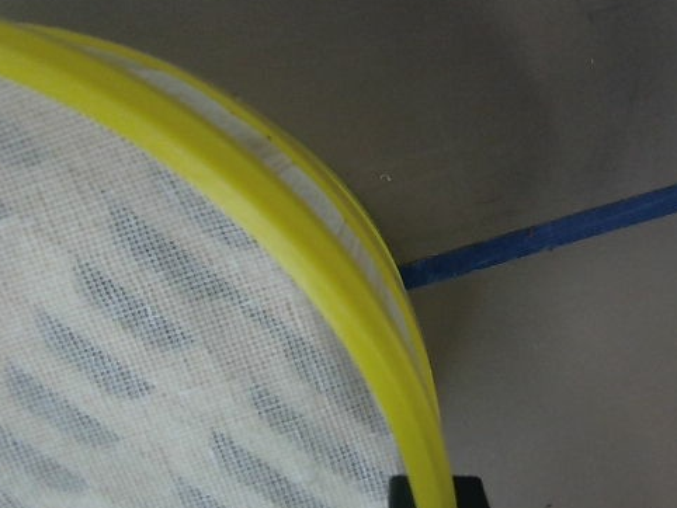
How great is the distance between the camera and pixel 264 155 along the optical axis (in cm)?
12.4

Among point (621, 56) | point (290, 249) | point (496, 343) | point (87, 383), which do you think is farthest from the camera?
point (496, 343)

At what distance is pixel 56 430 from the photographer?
17.7 cm

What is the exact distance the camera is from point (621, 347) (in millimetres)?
233

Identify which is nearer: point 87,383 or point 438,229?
point 87,383

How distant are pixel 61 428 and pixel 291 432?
64 millimetres

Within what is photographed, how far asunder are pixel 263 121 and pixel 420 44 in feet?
0.303

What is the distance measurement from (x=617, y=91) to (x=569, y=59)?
20 millimetres

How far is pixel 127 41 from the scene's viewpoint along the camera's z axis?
0.223 meters

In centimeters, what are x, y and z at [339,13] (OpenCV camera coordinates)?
(0.0, -7.8, 21.6)

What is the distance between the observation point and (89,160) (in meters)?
0.150

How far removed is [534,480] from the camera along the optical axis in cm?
24.7

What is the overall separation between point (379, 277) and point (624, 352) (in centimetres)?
14.3

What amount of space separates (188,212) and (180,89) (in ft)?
0.112

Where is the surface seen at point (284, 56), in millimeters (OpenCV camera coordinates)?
(-18, -65, 220)

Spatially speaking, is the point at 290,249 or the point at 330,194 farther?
the point at 330,194

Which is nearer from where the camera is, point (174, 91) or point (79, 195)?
point (174, 91)

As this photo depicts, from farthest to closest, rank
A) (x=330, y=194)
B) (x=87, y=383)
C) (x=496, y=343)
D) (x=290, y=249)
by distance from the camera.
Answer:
(x=496, y=343) > (x=87, y=383) > (x=330, y=194) > (x=290, y=249)

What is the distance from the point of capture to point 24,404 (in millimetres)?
176

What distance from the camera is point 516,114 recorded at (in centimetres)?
21.8

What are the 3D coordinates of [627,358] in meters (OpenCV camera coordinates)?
(0.107, 0.039, 0.233)

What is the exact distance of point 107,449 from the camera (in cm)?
17.6

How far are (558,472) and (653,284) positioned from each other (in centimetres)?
8.1
